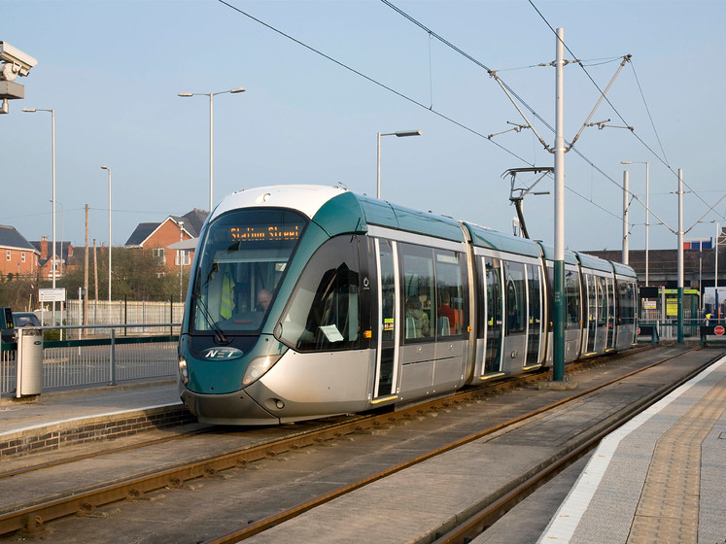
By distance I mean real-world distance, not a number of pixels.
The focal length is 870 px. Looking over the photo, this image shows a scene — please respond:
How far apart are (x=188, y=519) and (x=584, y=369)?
821 inches

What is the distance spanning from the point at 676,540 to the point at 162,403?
9470 millimetres

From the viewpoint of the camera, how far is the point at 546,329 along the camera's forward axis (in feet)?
70.9

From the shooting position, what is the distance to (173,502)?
8.22 meters

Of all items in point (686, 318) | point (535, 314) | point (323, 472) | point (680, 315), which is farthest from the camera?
point (686, 318)

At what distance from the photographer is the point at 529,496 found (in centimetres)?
826

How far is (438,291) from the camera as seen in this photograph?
14669 mm

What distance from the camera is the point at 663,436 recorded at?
10.9m

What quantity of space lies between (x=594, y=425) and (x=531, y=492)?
15.9 feet

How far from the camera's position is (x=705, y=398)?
52.4 ft

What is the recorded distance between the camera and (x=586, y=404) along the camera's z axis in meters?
16.4

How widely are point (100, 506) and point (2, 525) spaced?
109cm

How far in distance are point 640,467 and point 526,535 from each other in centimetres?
243

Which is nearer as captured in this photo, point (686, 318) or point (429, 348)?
point (429, 348)

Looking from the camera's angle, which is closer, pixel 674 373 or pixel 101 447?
pixel 101 447

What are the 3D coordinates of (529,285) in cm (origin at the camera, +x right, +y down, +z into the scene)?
(389, 31, 2039)

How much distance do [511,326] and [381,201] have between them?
6295 mm

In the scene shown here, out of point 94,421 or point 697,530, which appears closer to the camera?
point 697,530

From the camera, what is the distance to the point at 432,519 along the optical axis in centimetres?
735

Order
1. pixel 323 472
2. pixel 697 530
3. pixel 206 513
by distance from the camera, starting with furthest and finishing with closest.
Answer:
pixel 323 472, pixel 206 513, pixel 697 530

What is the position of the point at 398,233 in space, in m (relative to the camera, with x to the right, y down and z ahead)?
(0.56, -0.60, 13.52)

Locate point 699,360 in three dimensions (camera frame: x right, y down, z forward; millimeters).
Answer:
(11998, 3173, 30951)

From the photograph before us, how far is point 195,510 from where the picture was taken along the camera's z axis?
792 cm
